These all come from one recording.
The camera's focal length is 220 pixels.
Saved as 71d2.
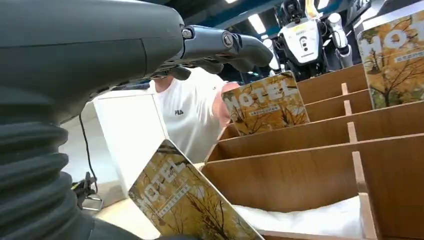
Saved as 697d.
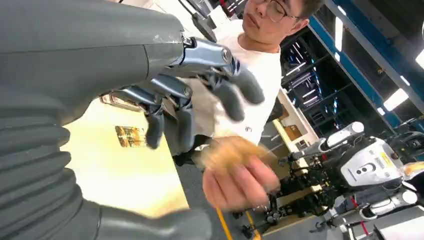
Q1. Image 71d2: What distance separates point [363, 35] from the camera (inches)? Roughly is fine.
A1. about 4 inches

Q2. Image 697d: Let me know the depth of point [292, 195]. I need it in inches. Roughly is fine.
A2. about 80 inches

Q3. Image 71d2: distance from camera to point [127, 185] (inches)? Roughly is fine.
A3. about 19 inches

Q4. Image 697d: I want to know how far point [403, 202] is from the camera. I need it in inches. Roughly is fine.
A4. about 54 inches

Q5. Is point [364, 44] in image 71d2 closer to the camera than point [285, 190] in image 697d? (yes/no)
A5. yes

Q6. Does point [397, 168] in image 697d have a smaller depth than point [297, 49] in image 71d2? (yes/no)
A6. yes

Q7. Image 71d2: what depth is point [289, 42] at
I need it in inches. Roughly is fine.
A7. about 69 inches

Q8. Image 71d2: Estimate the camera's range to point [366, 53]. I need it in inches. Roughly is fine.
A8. about 4 inches

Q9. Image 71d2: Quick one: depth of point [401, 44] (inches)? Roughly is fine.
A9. about 4 inches

